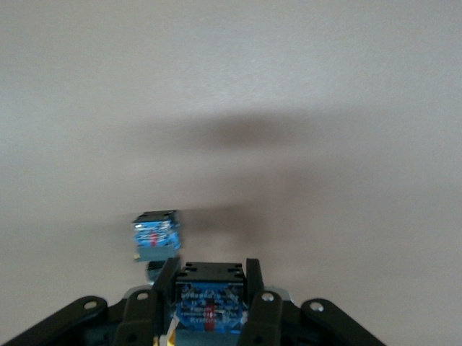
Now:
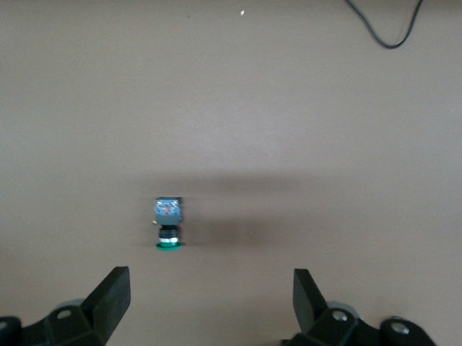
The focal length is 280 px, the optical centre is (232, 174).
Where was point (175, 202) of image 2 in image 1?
[167, 224]
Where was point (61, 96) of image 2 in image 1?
out of view
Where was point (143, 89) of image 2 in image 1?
[85, 31]
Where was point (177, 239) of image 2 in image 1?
hidden
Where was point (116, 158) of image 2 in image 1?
[64, 156]
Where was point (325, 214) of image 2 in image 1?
[416, 222]
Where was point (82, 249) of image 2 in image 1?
[42, 293]
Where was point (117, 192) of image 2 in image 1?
[75, 209]
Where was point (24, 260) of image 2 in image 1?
out of view
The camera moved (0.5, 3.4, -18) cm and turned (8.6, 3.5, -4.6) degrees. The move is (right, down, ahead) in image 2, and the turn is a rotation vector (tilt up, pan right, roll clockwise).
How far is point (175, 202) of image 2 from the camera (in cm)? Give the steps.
In image 1: (167, 224)
Lens distortion: small
Corrected for the turn = (167, 224) rotated by (-8.6, -3.5, 4.6) degrees = (140, 264)
Parallax in y = 264 − 202 = 62 px
Pixels from centre = 264 − 174 = 90 px
Depth = (focal length × move down − pixels from centre × move ahead) ÷ parallax = (280 × 3.4 − 90 × (-18)) ÷ 62 = (952 − (-1620)) ÷ 62 = 2572 ÷ 62 = 41.5 cm
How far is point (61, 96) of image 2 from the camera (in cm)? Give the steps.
In image 1: out of view, so can't triangulate
Depth by eye ≈ 42.8 cm
